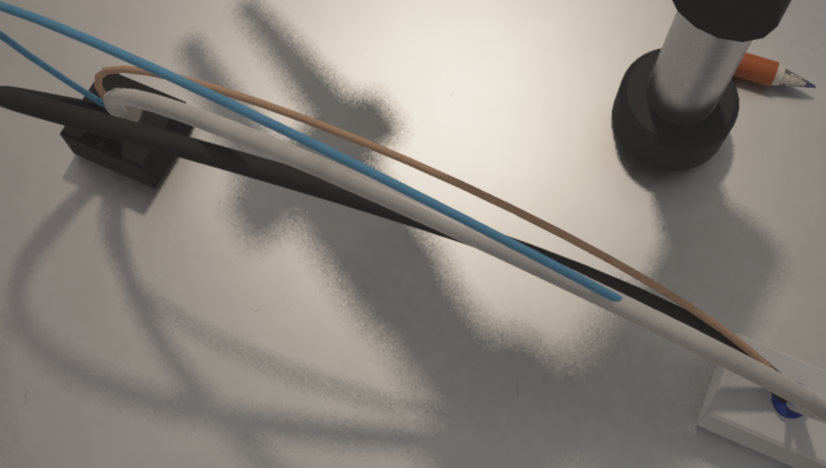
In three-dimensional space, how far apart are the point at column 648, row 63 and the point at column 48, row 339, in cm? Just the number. 40.5
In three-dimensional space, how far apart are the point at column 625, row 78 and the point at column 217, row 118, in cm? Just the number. 27.6
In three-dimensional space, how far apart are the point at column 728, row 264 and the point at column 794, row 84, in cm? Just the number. 13.3
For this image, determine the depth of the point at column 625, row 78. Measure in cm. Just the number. 61.8
